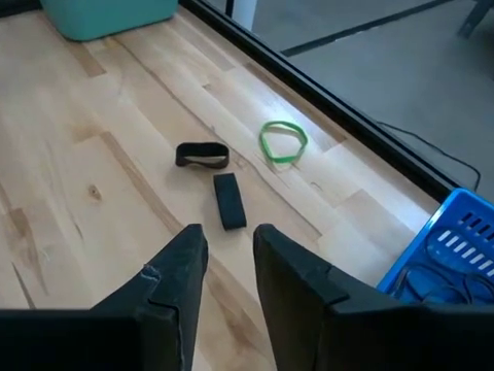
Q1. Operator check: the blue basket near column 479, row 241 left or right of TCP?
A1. Right.

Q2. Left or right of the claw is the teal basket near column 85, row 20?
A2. Left.

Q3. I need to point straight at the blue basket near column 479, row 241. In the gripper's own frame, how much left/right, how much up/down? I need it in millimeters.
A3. Right 217 millimeters, down 86 millimeters.

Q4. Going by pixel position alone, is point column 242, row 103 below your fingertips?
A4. No.

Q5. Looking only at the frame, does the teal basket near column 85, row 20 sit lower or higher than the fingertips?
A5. Higher.

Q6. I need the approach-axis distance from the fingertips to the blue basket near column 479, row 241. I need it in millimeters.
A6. 143 millimeters.

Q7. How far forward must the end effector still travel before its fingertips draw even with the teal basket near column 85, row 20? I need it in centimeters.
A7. 39 centimeters.

